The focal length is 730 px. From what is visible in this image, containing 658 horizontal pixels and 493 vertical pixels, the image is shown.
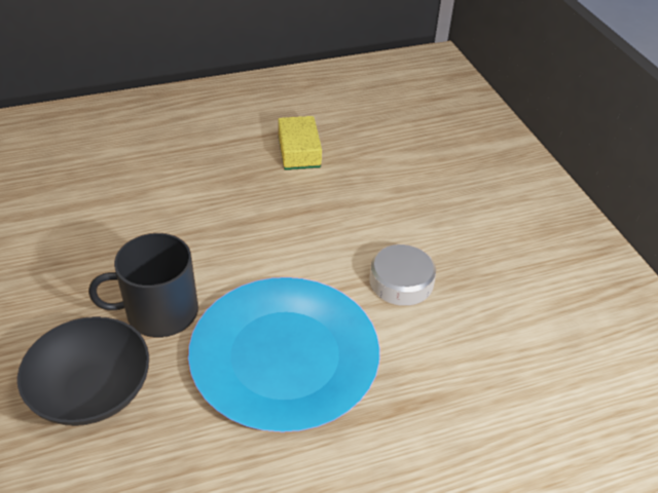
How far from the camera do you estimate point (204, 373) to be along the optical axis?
0.85 m

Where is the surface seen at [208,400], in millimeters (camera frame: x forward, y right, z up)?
(822, -136, -173)

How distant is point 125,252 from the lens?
88.6cm

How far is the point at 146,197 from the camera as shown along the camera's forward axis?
1.08 m

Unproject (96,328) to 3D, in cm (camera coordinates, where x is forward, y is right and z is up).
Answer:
(87.3, -27.9, -9.8)

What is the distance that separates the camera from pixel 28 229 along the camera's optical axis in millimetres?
1027

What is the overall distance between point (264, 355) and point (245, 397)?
0.217 ft

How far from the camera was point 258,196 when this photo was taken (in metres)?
1.09

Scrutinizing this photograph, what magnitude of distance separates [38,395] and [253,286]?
0.29 meters

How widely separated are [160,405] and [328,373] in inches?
7.74

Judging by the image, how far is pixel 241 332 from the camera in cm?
90.7

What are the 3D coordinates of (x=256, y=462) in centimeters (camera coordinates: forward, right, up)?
(78.8, -7.8, -23.3)

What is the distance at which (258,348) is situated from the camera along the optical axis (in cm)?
89.0

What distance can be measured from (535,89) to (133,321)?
0.73m

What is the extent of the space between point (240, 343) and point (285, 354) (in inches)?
2.28

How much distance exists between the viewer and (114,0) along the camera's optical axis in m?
1.26

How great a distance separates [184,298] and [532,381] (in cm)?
42.6

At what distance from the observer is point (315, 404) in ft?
2.73
